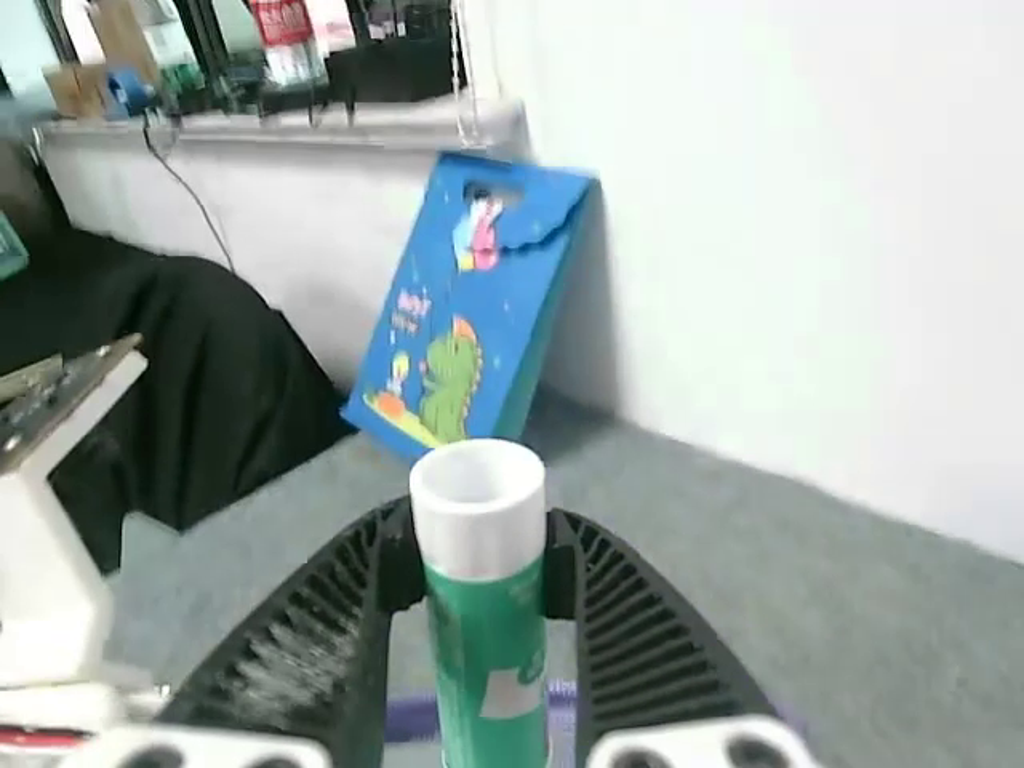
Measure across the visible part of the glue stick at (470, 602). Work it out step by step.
Physical size: about 1.9 cm
Edges: (428, 603), (543, 602)
Apparent size = sqrt((543 - 428)^2 + (603 - 602)^2) = 115 px
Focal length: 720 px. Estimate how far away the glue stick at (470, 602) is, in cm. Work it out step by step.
Distance from the camera = focal length * physical size / apparent size = 720 * 1.9 / 115 = 11.9 cm
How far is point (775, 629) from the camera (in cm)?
42.0
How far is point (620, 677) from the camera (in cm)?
8.6
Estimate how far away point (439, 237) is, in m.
0.65
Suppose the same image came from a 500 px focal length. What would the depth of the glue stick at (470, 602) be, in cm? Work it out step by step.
Distance from the camera = focal length * physical size / apparent size = 500 * 1.9 / 115 = 8.3 cm
